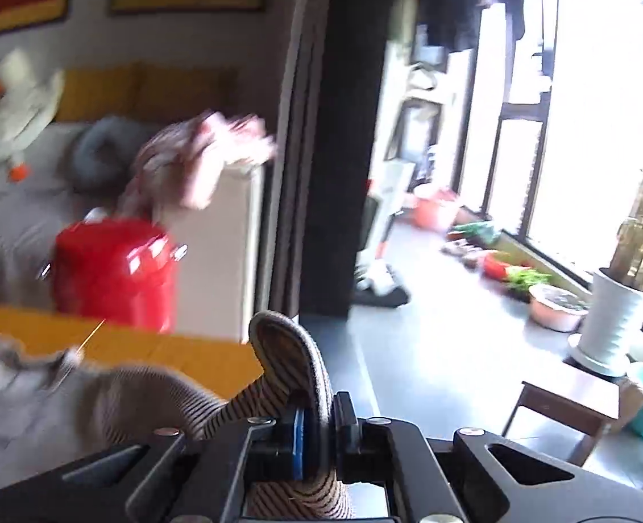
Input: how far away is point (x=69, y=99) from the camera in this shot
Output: 4.9 feet
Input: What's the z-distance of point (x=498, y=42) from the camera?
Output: 10.5 feet
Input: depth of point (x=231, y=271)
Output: 3.4 feet
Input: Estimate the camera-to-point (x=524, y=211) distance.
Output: 9.4 feet
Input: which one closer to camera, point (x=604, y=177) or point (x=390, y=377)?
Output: Point (x=390, y=377)
